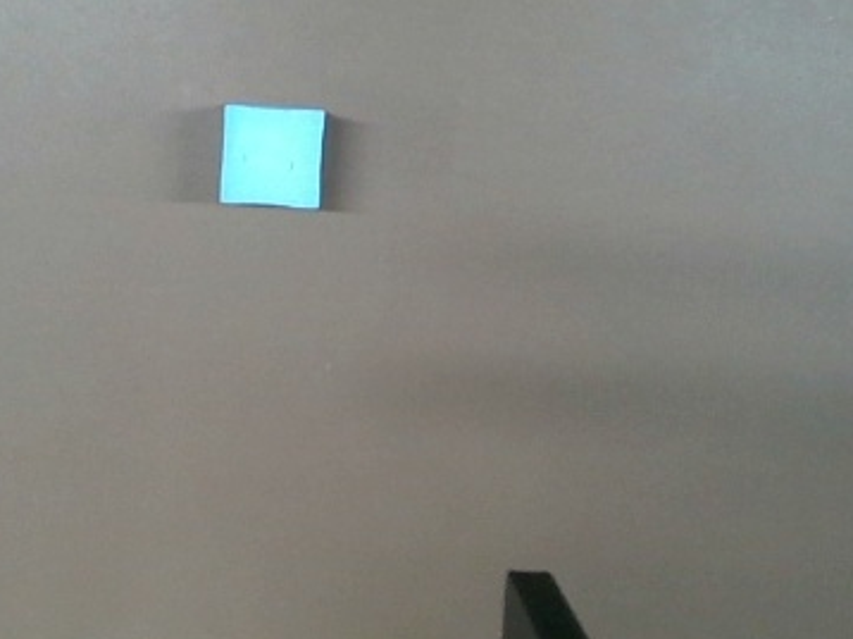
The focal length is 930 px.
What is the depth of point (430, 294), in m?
0.635
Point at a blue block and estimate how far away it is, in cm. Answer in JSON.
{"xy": [275, 144], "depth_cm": 56.2}
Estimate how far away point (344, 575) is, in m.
0.674
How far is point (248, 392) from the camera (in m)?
0.649
